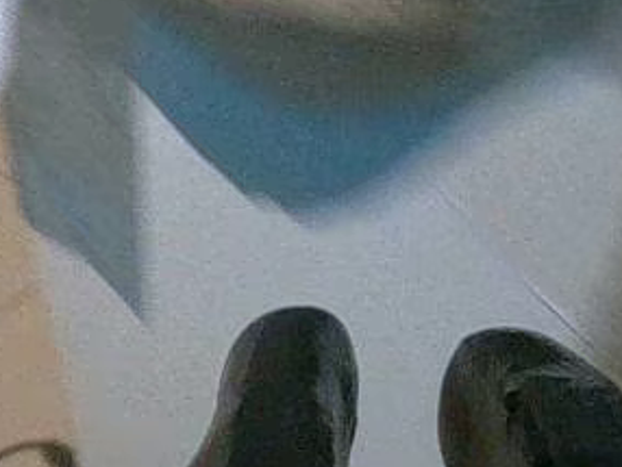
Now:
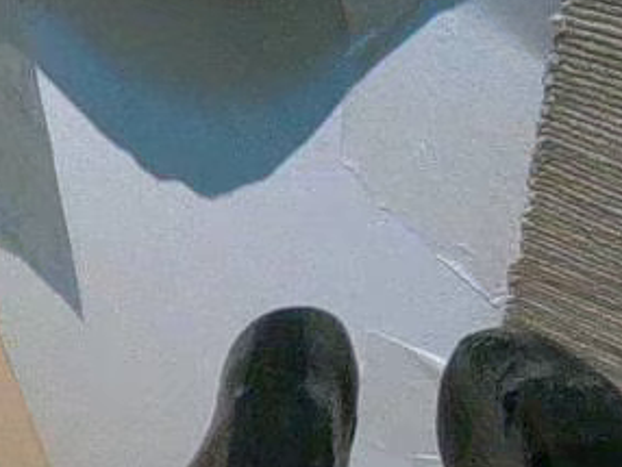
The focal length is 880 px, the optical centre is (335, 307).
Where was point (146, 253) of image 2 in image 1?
[227, 268]
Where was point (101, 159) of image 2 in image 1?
[194, 178]
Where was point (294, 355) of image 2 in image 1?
on the gripper
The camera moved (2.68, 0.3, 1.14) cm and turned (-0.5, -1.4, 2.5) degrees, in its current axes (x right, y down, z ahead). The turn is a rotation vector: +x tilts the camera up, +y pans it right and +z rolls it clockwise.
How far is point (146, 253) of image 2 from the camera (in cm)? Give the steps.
In image 1: (227, 268)
Lens distortion: small
Corrected for the turn = (227, 268) rotated by (0.5, 1.4, -2.5) degrees = (247, 265)
Shift in x = 247 - 146 = 101 px
Pixels from centre = 247 - 335 = -88 px
Depth = (focal length * move right - pixels from centre * move ahead) / shift = (880 * 2.68 - (-88) * 1.14) / 101 = (2358.4 - (-100.32)) / 101 = 2458.72 / 101 = 24.3 cm
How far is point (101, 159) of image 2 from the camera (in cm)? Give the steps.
In image 1: (194, 178)
Lens distortion: small
Corrected for the turn = (194, 178) rotated by (0.5, 1.4, -2.5) degrees = (210, 176)
Shift in x = 210 - 101 = 109 px
Pixels from centre = 210 - 335 = -125 px
Depth = (focal length * move right - pixels from centre * move ahead) / shift = (880 * 2.68 - (-125) * 1.14) / 109 = (2358.4 - (-142.5)) / 109 = 2500.9 / 109 = 22.9 cm
